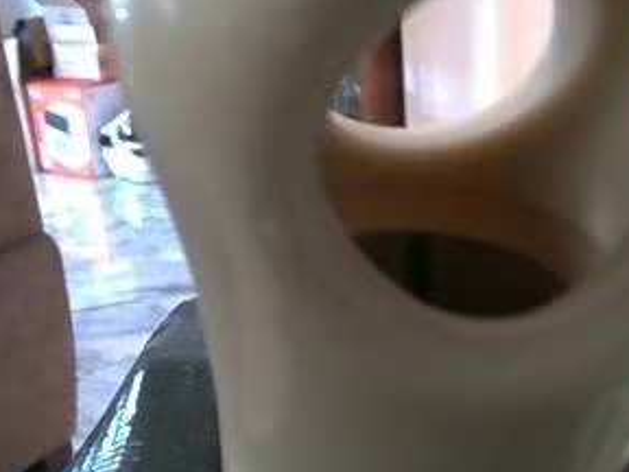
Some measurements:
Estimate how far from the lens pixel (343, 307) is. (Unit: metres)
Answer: 0.058 m
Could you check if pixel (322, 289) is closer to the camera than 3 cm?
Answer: no
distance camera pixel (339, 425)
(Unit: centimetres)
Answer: 6.0 cm
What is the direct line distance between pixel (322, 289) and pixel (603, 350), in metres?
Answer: 0.020 m
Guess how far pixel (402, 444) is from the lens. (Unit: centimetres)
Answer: 5.9 cm
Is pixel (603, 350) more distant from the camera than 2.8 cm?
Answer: yes
